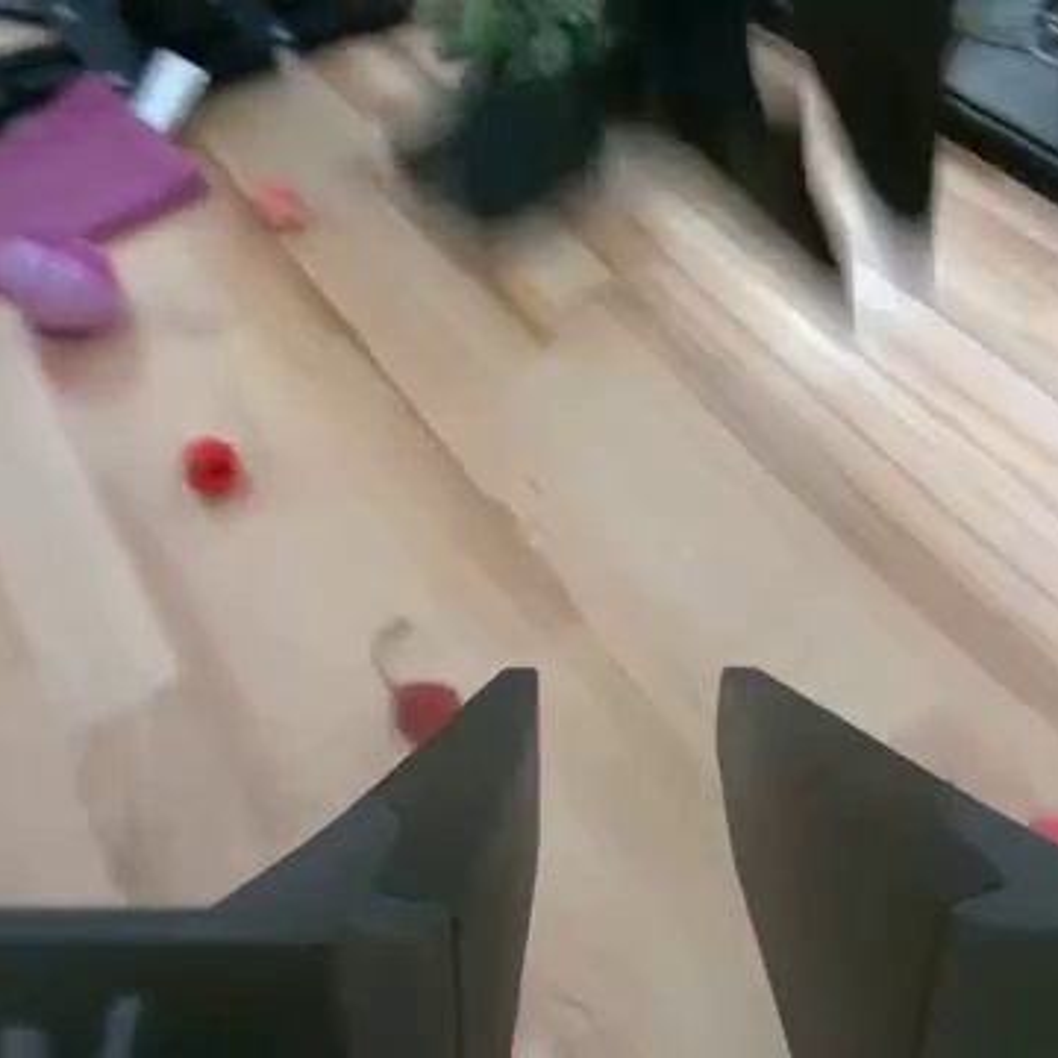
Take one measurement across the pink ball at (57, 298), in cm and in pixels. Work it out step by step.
Real size ~ 4.4 cm
Edge pixels: (57, 239), (57, 333)
Size in pixels = 333 - 239 = 94 px
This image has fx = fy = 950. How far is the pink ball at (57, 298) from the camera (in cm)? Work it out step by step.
Depth = focal length * real size / size in pixels = 950 * 4.4 / 94 = 44.5 cm
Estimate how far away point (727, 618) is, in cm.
37.2
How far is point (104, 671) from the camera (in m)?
0.35
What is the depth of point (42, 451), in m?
0.42
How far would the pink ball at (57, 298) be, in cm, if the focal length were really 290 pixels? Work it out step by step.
Depth = focal length * real size / size in pixels = 290 * 4.4 / 94 = 13.6 cm
